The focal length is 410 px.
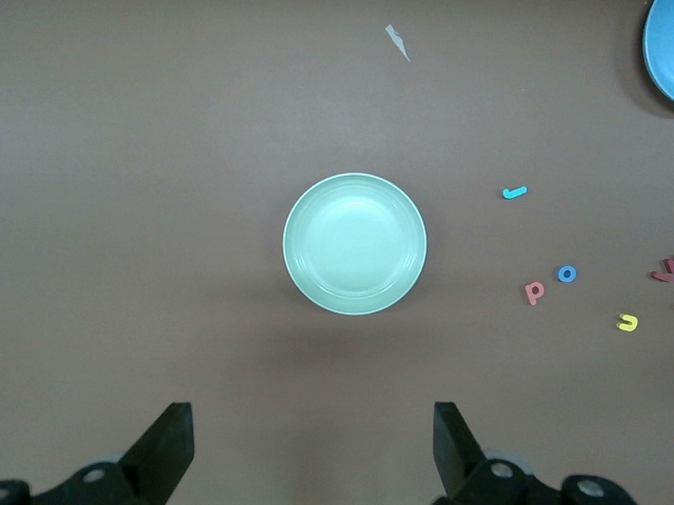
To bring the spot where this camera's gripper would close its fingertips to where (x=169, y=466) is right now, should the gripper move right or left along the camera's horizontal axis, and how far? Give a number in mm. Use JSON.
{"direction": "left", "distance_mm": 44}

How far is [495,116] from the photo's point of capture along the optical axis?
557 mm

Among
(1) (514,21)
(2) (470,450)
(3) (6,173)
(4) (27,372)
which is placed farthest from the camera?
(4) (27,372)

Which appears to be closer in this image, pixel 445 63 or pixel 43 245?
pixel 445 63

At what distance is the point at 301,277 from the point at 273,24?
1.129ft

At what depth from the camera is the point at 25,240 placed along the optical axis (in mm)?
595

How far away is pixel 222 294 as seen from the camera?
1.977 ft

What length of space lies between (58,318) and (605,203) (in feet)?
2.692

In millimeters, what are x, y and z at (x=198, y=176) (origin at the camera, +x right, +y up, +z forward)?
(-201, 115, 576)

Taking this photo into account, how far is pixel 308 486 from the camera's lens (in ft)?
2.130

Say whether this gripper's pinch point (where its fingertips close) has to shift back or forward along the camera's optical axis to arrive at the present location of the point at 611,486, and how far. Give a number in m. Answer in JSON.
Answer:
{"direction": "back", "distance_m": 0.070}

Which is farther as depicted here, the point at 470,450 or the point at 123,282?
the point at 123,282

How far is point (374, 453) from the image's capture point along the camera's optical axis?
0.638 m

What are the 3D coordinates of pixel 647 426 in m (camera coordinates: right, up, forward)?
(0.473, -0.262, 0.624)

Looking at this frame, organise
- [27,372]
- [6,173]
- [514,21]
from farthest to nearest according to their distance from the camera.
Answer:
[27,372] → [6,173] → [514,21]

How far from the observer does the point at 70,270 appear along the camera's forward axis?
0.601 m

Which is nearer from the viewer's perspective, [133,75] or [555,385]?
[133,75]

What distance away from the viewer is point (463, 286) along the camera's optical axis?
1.953 feet

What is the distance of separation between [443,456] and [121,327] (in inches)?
23.74

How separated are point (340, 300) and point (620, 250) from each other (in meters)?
0.410

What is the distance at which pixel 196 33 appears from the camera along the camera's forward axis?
54.7 cm

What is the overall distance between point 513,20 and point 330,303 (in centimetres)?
45.5

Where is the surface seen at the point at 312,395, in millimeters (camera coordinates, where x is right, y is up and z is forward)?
(-43, -212, 625)

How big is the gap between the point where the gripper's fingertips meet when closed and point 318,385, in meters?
0.478

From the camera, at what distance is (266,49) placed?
0.548 metres

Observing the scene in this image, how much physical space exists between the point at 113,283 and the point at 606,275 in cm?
72.5

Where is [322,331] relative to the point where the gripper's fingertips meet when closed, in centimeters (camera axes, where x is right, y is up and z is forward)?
(-1.6, -4.9, 44.5)
